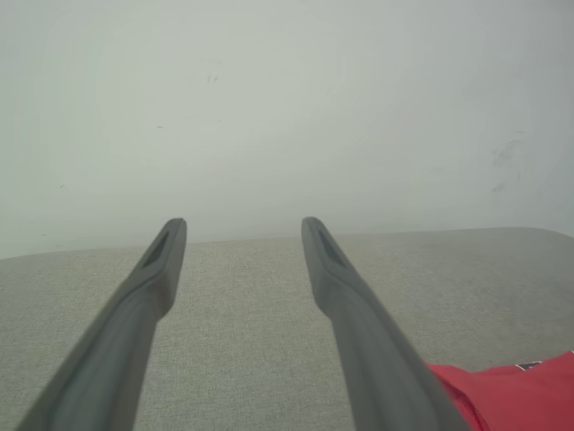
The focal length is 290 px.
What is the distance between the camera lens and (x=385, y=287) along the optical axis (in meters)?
0.384

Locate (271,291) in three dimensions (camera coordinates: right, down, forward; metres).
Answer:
(-0.019, 0.091, 0.359)

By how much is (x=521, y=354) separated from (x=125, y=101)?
0.667m

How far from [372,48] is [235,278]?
0.514 m

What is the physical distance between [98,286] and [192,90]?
38.1 cm

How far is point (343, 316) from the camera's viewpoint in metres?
0.073

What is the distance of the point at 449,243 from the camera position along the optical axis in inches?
20.30

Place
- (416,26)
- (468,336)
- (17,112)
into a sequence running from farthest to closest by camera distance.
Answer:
1. (416,26)
2. (17,112)
3. (468,336)

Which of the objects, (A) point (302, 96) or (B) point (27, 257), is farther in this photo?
(A) point (302, 96)

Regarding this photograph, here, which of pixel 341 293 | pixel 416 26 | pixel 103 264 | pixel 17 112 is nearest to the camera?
pixel 341 293

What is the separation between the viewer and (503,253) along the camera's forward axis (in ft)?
1.619

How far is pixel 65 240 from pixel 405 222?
32.61 inches

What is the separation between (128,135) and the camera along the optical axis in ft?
1.767

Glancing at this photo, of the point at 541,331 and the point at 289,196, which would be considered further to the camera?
the point at 289,196

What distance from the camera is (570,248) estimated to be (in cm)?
53.7

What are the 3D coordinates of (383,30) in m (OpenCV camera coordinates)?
(0.187, -0.360, 0.570)

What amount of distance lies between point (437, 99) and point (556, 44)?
0.310m

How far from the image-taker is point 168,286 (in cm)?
8.1

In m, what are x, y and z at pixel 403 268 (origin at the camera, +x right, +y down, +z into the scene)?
(0.161, 0.073, 0.429)

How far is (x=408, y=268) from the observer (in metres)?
0.430

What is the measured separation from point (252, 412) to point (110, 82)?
1.830ft

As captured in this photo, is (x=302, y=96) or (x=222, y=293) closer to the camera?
(x=222, y=293)

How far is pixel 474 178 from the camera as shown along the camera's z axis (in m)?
0.791
